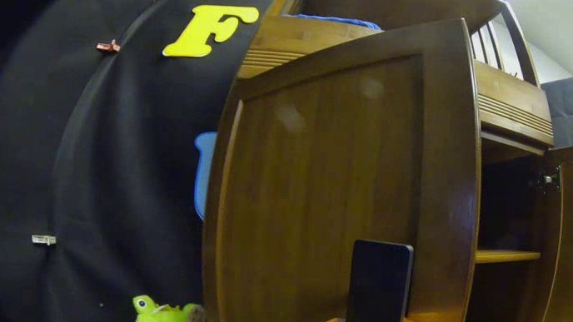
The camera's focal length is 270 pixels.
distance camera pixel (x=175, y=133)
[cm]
77.9 cm

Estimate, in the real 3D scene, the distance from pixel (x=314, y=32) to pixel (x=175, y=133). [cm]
56.7 cm

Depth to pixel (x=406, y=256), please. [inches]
4.0 in

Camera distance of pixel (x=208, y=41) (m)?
0.858 m

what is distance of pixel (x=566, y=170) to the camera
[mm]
270 mm

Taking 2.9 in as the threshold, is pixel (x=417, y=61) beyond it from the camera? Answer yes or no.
yes

